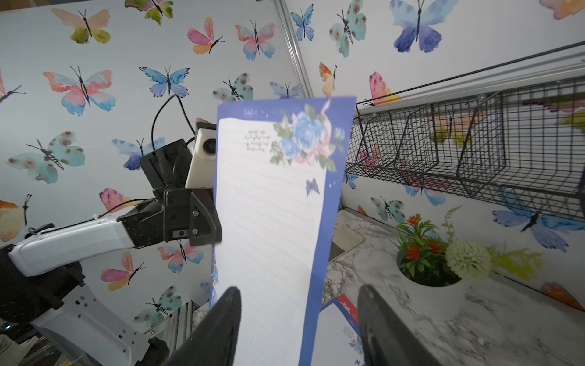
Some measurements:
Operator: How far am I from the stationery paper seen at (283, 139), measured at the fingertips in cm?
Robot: about 8.4 centimeters
